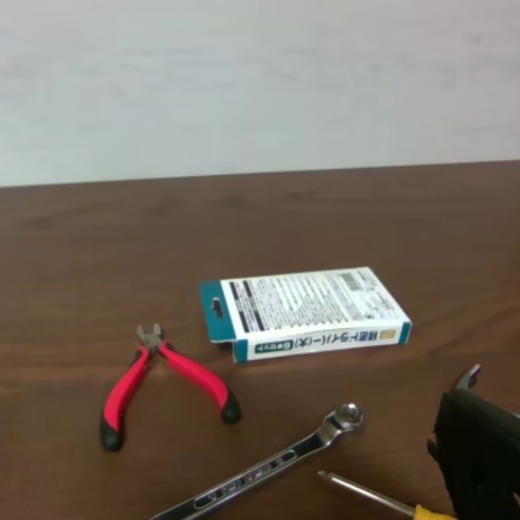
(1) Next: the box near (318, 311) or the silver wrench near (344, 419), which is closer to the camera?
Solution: the silver wrench
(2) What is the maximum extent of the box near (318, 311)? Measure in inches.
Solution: 5.7 inches
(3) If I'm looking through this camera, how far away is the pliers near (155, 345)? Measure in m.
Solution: 0.342 metres
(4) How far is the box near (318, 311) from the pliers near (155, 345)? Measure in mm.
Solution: 123 millimetres
